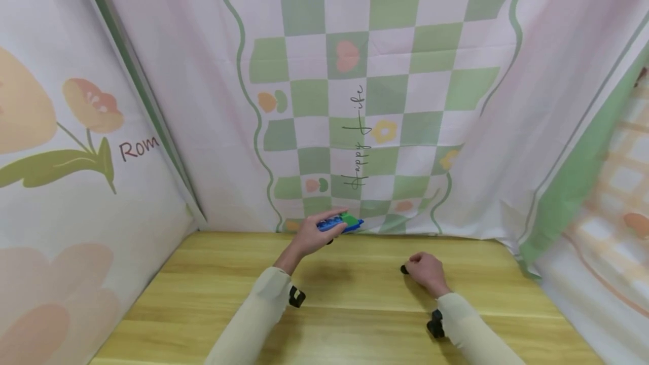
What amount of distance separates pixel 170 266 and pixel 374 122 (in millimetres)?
708

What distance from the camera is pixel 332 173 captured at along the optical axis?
649 mm

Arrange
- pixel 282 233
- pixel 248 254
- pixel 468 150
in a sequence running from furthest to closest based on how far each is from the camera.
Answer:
1. pixel 282 233
2. pixel 248 254
3. pixel 468 150

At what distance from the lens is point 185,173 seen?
698 mm

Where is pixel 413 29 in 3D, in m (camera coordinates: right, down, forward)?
(0.187, -0.315, 0.448)

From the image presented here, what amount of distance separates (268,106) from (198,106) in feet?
0.551

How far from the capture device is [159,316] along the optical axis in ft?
1.895

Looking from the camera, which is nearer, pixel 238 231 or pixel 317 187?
pixel 317 187

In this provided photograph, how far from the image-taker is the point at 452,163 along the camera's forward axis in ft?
1.936

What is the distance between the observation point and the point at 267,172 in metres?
0.660

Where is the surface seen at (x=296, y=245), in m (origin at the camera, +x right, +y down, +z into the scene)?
(-0.031, 0.137, 0.477)

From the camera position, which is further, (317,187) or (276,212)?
(276,212)

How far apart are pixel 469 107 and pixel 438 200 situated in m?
0.310

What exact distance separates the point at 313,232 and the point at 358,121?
286 millimetres

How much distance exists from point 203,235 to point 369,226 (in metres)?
0.553

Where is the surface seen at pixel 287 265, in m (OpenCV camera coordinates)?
(-0.047, 0.175, 0.456)

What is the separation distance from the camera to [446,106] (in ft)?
1.685

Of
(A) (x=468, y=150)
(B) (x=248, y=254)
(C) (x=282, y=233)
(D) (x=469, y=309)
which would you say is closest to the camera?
(D) (x=469, y=309)

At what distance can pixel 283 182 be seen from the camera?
2.211 ft

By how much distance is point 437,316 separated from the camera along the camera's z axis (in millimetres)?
477

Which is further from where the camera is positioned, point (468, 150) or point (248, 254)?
point (248, 254)

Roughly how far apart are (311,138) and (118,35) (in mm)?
461

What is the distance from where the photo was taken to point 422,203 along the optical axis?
689mm
